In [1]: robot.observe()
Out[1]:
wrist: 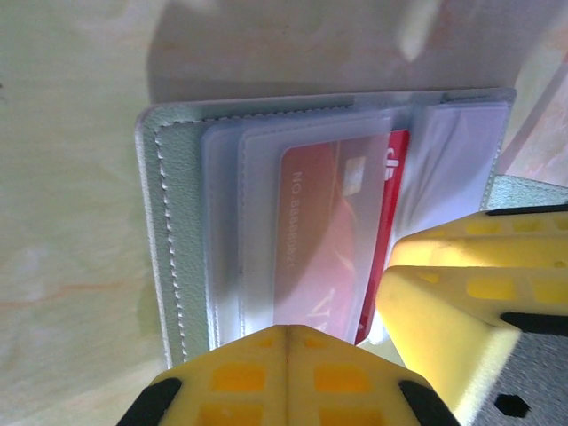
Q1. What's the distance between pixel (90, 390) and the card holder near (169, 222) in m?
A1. 0.046 meters

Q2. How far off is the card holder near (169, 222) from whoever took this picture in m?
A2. 0.077 meters

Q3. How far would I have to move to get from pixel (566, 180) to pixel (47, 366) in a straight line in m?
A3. 0.341 meters

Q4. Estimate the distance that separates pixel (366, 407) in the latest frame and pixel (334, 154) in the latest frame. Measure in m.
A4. 0.061 meters

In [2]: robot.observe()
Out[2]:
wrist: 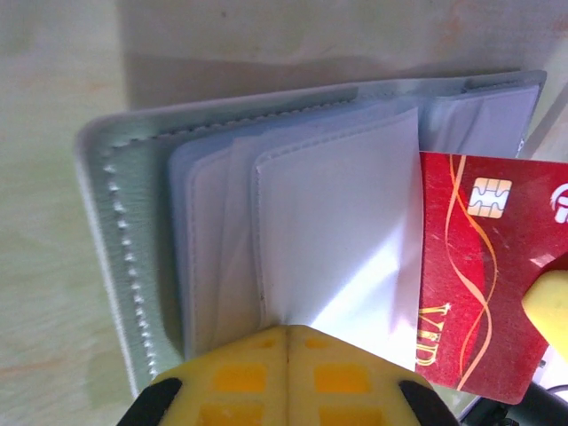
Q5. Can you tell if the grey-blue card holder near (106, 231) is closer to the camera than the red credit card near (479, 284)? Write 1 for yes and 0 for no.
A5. 1

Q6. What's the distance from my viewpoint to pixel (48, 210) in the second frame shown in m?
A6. 0.054 meters

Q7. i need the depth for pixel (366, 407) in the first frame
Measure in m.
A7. 0.058 meters

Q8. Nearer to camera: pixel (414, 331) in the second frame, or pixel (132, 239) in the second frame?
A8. pixel (132, 239) in the second frame

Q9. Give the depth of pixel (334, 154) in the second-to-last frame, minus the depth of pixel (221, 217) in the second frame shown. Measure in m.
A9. 0.028 meters

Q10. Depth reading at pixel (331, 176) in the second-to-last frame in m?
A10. 0.097 meters

